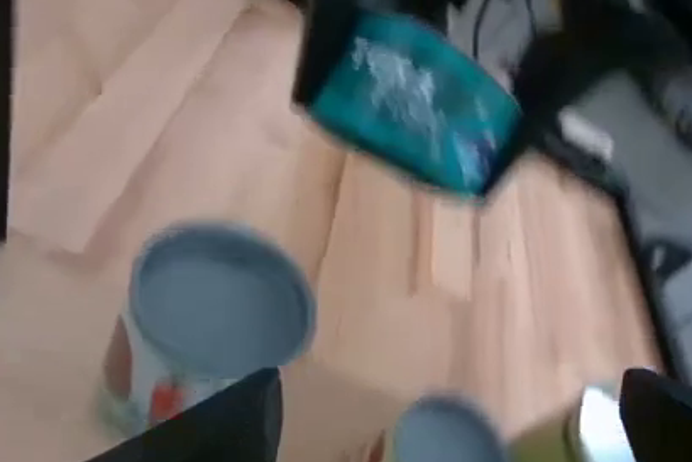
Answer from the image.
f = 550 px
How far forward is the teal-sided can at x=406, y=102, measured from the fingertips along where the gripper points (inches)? Looks like 2.4 in.
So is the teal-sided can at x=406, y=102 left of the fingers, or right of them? Should be left.
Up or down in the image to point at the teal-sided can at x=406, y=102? That's a move up.
